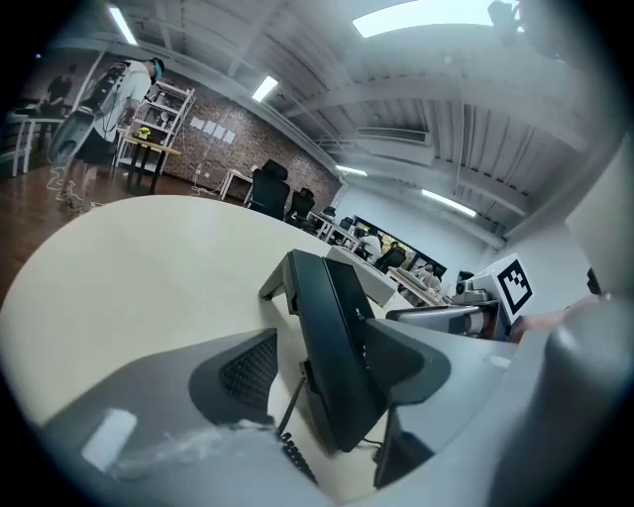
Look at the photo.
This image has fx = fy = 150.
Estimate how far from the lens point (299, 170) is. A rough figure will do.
Roughly 4.55m.
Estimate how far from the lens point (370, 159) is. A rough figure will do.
Roughly 3.72m.
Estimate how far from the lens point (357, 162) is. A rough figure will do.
Roughly 4.26m.
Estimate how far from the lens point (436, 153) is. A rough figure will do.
Roughly 2.07m.
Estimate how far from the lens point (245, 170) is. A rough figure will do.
Roughly 3.56m.
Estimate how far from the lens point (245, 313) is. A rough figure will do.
Roughly 0.18m.
